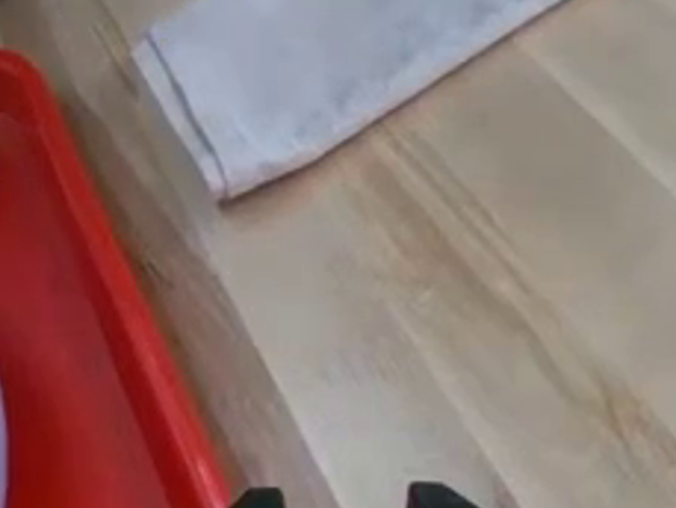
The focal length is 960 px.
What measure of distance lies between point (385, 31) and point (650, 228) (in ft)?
0.465

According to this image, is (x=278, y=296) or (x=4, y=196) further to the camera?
(x=4, y=196)

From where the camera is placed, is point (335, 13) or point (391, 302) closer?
point (391, 302)

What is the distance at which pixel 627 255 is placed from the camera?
0.297m

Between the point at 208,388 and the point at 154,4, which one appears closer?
the point at 208,388

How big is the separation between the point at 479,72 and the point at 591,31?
0.040m

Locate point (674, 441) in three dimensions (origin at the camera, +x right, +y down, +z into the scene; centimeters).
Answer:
(8.8, 5.0, 25.8)

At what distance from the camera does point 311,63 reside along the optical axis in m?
0.389

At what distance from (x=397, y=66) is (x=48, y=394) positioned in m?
0.178

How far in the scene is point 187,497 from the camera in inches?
11.03

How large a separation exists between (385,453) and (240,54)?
0.191 meters

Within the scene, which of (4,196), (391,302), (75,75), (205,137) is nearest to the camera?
(391,302)

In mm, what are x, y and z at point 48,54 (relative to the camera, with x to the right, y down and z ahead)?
(-142, -97, 469)

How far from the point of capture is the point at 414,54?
0.373m

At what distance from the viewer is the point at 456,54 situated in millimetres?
366

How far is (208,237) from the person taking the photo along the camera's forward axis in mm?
361

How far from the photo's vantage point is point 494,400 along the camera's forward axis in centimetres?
28.2

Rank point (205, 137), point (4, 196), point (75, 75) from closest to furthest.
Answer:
point (205, 137), point (4, 196), point (75, 75)

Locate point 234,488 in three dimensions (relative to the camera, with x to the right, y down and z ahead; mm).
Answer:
(-32, 73, 292)

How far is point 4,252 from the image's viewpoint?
389mm

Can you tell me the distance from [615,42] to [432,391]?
143mm

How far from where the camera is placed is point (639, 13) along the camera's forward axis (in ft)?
1.157

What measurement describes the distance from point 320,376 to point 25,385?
0.380ft
